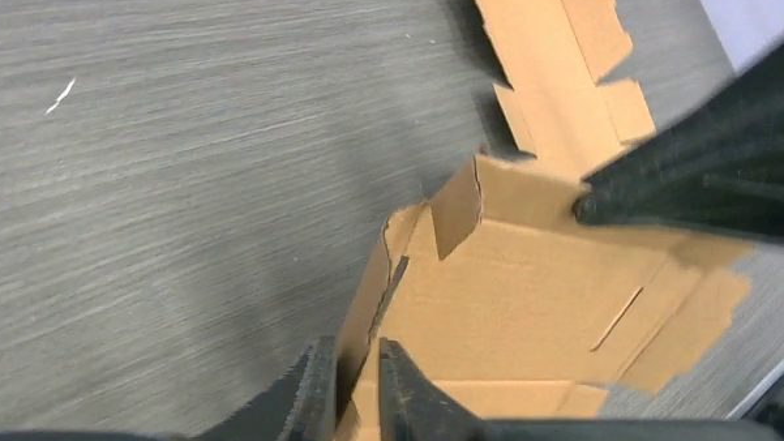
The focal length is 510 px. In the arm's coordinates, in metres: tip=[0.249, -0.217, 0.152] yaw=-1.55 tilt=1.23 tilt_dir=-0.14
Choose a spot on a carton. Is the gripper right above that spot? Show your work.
Carton: at (525, 311)
Where the gripper would land: (356, 351)
Offset right in the image ≈ 0.079 m
Offset up in the image ≈ 0.024 m
Image right, in the arm's axes = (cos(yaw), sin(yaw)) = (cos(-1.55), sin(-1.55)) = (0.021, -1.000)
Image up, in the arm's axes = (-sin(yaw), cos(yaw)) = (1.000, 0.021)
Move = offset right × image right + offset up × image up = 0.079 × (0.021, -1.000) + 0.024 × (1.000, 0.021) = (0.026, -0.078) m
Goal = tip + move = (0.249, -0.217) + (0.026, -0.078) = (0.275, -0.295) m
Distance to move = √(0.026² + (-0.078)²) = 0.082 m
Lined up (within 0.02 m)? 0.082 ≥ 0.02, so no
